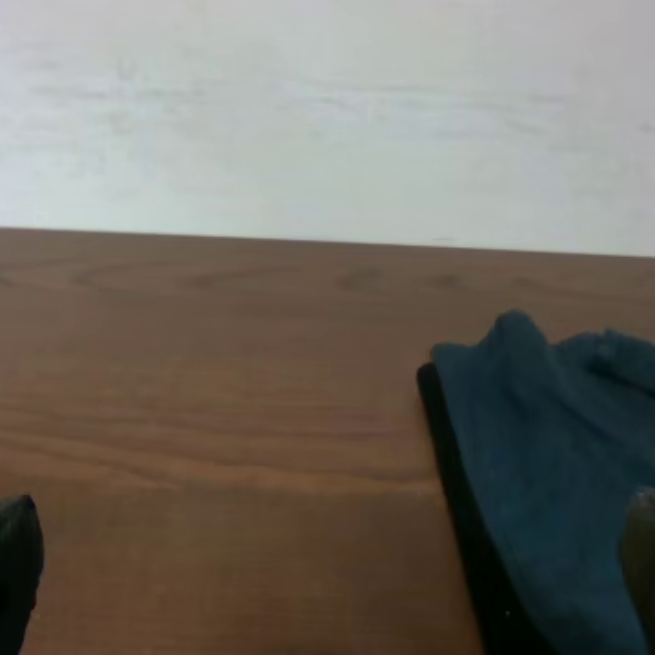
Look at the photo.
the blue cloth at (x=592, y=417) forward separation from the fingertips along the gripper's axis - 23cm
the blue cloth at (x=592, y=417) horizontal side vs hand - right
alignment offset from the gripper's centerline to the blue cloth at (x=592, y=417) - 16cm right and 13cm down
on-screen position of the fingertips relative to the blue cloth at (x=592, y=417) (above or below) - below
